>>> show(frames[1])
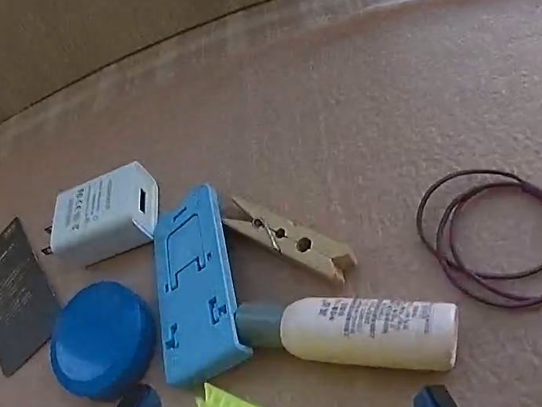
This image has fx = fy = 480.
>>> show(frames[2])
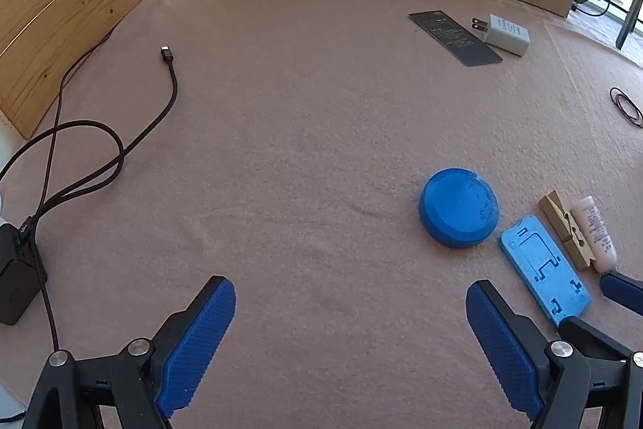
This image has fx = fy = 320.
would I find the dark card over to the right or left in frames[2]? right
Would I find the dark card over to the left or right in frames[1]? left
